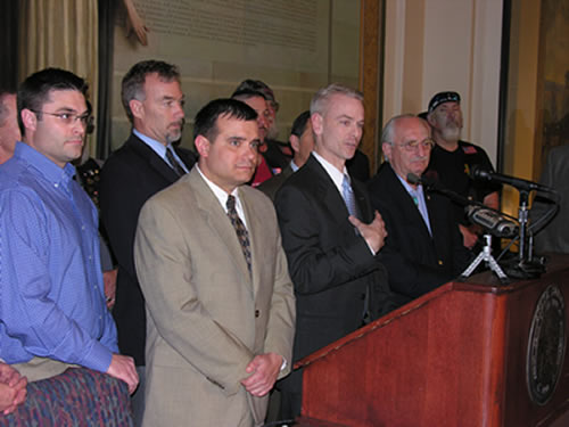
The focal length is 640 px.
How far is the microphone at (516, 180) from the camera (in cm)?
224.4
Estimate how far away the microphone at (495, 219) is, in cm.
217.2
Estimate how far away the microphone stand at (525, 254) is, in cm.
214.8
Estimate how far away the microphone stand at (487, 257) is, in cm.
199.7
